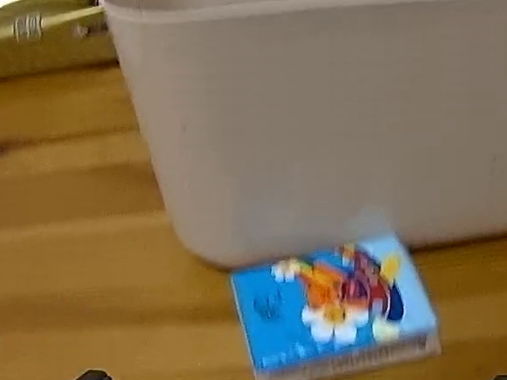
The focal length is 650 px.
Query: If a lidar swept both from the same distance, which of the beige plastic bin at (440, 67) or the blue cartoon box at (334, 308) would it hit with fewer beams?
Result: the blue cartoon box
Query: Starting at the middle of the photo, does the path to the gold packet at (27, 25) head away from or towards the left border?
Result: towards
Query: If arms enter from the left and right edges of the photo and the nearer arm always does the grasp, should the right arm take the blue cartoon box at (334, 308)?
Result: yes
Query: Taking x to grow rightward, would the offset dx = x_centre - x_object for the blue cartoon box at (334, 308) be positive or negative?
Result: negative
